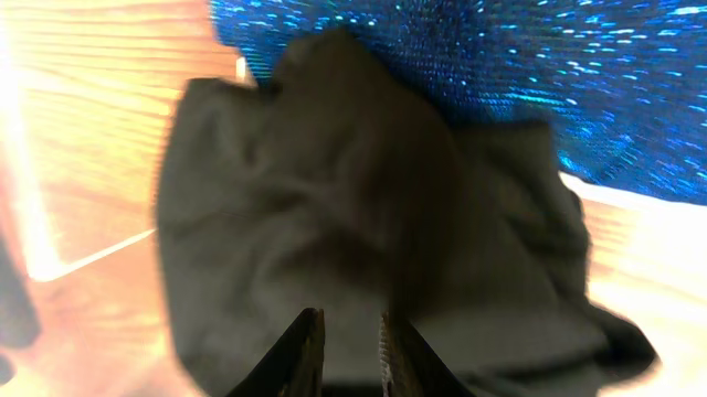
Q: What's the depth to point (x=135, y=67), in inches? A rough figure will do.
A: 7 inches
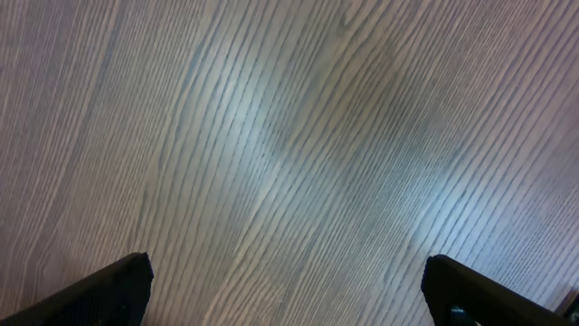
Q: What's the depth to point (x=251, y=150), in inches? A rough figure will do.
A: 12 inches
